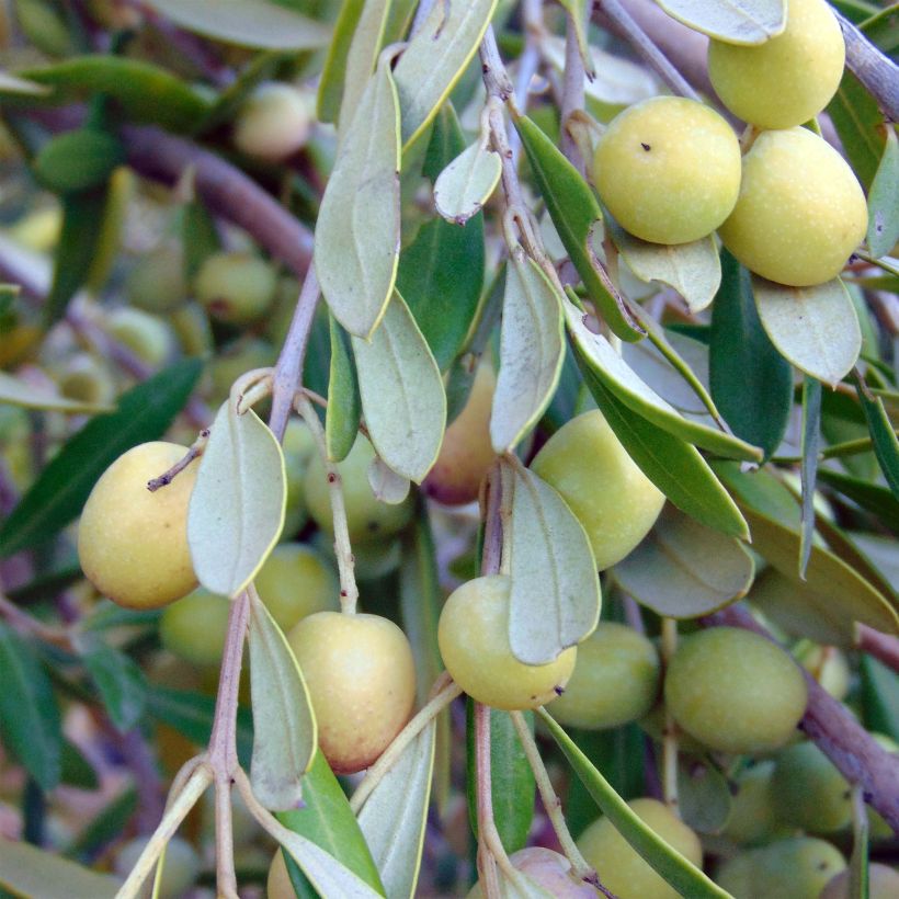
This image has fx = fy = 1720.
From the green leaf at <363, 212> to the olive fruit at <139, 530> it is 2.0 inches.
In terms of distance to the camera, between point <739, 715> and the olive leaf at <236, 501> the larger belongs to point <739, 715>.
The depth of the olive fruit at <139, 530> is 8.9 inches.
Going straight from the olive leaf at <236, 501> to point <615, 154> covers 2.7 inches.
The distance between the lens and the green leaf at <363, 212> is 8.8 inches.
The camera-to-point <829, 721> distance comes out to 10.9 inches.
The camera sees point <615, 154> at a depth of 9.0 inches.
